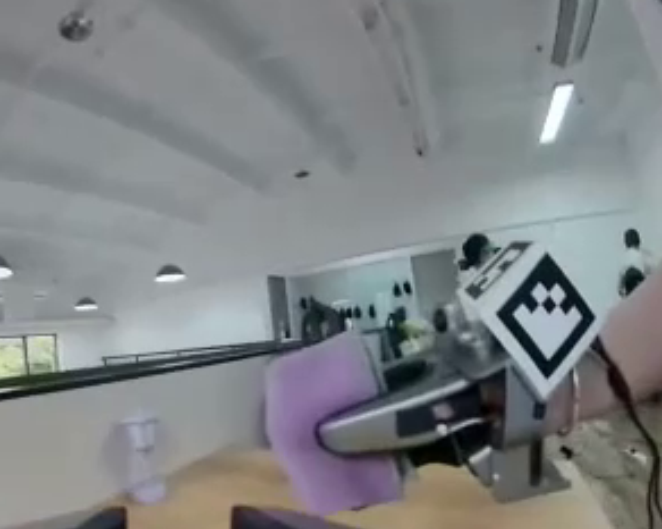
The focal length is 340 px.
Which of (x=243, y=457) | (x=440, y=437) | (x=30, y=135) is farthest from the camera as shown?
(x=30, y=135)

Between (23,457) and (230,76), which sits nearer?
(23,457)

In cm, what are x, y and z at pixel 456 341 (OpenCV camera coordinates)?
(9.0, 5.0, 25.2)

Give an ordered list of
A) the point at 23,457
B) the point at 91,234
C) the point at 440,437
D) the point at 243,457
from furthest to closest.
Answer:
the point at 91,234 > the point at 243,457 > the point at 23,457 > the point at 440,437

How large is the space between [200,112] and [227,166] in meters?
1.19

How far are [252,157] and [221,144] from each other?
2.067ft

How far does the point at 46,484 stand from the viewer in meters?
0.33

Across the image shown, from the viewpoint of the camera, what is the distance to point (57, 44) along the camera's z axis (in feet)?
7.08

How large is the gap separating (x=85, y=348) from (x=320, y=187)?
14.863 feet

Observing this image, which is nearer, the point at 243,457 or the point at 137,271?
the point at 243,457

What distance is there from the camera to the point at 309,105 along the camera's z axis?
13.919 feet

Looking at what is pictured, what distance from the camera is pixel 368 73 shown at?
3.85m

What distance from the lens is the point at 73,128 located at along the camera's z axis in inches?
117.92

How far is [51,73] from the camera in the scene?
7.810ft

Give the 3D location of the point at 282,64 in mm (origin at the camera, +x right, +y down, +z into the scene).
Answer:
(-355, -2051, 3474)

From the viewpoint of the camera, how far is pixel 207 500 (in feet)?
1.63

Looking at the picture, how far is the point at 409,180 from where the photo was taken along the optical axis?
5.64 metres

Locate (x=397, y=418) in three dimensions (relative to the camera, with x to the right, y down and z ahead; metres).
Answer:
(0.047, 0.093, 0.214)

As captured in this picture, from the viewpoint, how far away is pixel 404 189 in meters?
5.66

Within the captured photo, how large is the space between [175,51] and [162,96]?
25.18 inches

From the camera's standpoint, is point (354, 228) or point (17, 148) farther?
point (354, 228)

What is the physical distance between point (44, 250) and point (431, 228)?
6017 mm

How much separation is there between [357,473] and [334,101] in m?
4.54
